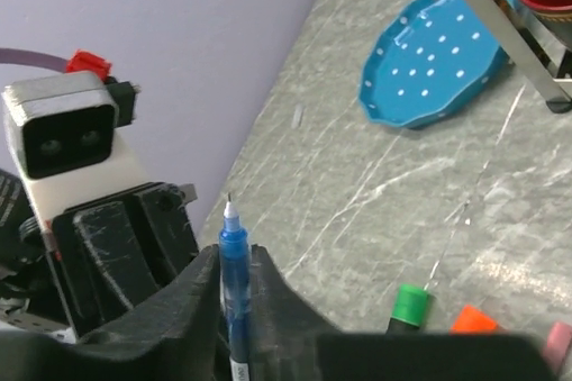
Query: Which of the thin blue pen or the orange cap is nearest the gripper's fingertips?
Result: The thin blue pen
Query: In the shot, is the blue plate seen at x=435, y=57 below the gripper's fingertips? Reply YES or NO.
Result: NO
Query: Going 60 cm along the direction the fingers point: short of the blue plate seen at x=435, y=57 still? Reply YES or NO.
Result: NO
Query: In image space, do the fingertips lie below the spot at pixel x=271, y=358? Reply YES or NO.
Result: NO
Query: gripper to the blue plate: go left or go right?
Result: Right
